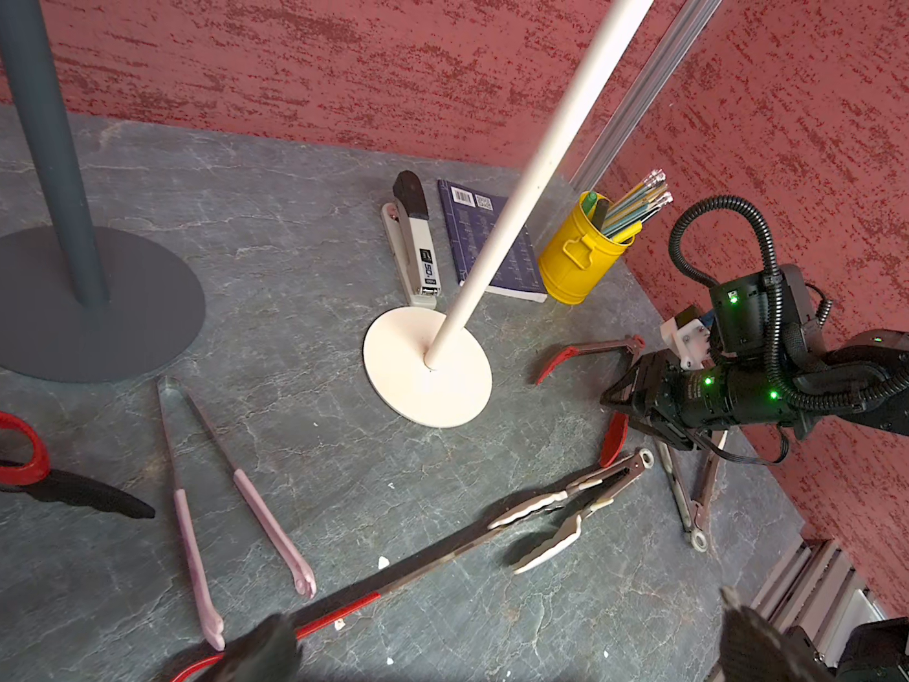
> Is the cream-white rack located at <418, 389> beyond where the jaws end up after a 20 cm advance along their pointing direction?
yes
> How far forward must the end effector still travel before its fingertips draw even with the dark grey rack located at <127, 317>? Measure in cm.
25.8 cm
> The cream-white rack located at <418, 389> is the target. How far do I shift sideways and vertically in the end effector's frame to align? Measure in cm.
9.0 cm left and 11.2 cm down
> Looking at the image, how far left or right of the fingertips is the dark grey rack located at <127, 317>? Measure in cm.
29.3 cm left
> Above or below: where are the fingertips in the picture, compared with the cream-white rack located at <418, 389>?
below
